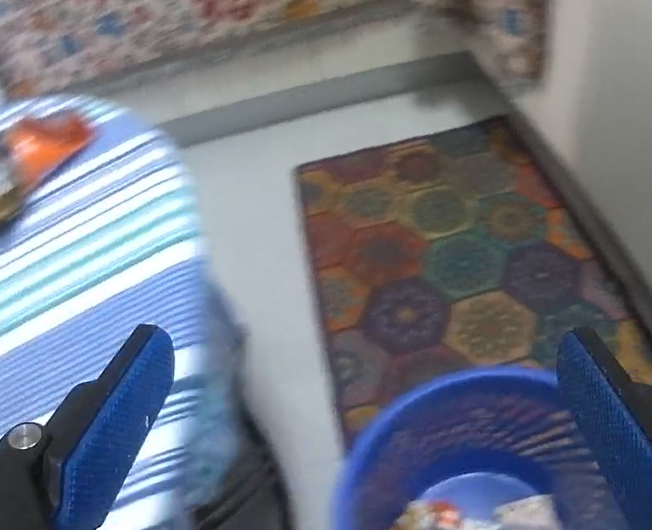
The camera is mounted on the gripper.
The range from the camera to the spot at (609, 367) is 8.8 cm.
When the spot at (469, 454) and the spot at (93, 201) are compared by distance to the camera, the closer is the spot at (93, 201).
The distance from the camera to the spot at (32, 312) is 25.6 cm.
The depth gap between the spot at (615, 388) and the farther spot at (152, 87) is 88.3 cm.
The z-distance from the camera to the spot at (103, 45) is 85.1 cm.
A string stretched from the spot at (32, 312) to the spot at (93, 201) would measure 9.3 cm.
